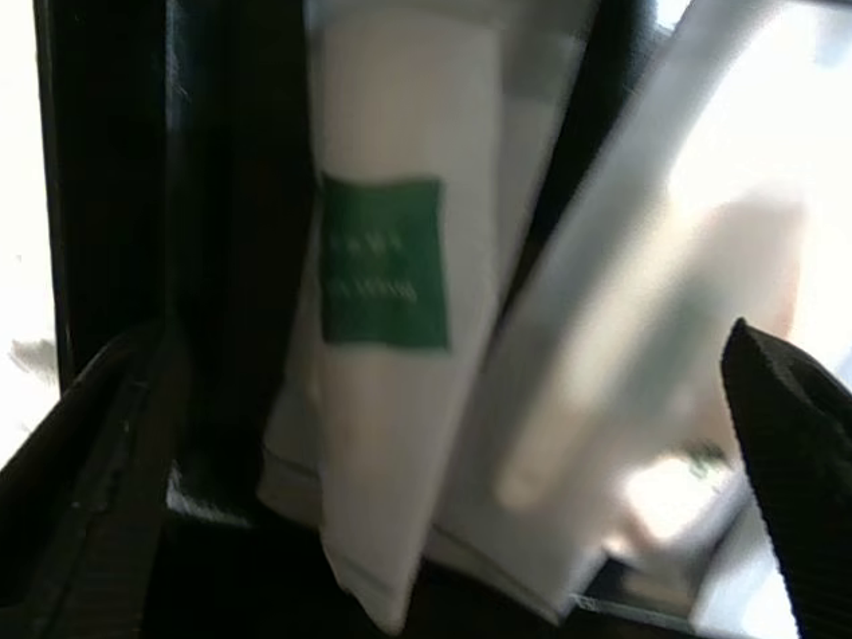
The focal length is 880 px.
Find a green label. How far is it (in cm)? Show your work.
Position in the image: (383, 274)
Edge pixels: (384, 184), (384, 344)
Size in pixels = 344 - 184 = 160 px
Physical size ≈ 2.8 cm
Distance from the camera = focal length × physical size / size in pixels = 880 × 2.8 / 160 = 15.4 cm
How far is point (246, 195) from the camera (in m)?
0.170
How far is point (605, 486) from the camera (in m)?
0.174
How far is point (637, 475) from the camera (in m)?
0.172
